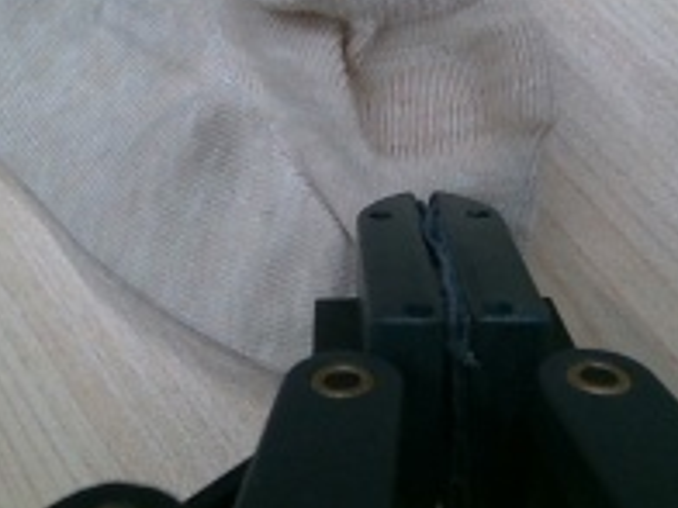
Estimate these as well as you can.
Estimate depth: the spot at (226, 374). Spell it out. Twelve centimetres
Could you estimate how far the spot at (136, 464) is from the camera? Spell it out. Twelve centimetres
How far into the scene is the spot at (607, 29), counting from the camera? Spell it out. Twelve centimetres
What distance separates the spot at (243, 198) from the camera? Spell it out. Eleven centimetres
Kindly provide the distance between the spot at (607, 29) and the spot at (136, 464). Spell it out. Ten centimetres
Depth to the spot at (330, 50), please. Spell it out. Eleven centimetres
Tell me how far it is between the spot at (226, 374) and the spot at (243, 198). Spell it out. Three centimetres
